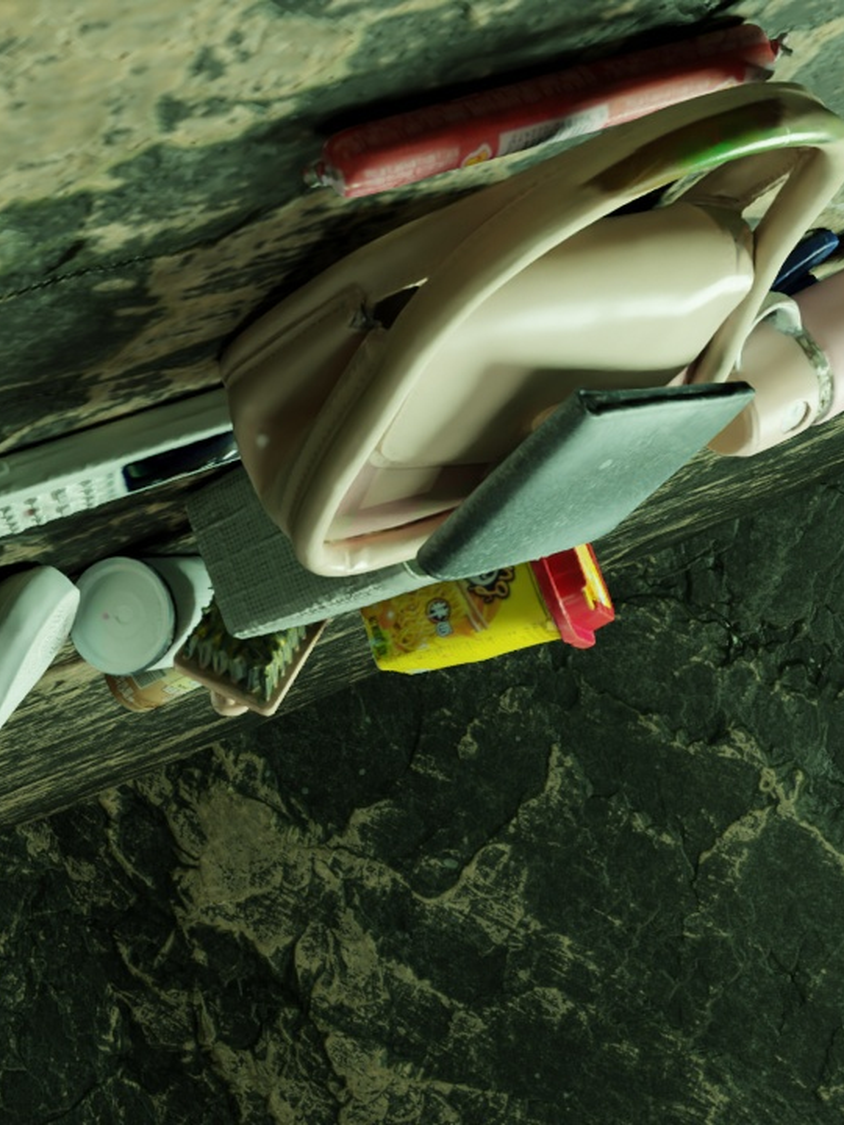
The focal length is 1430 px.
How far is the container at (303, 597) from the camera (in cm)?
72.1
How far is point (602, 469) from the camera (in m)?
0.533
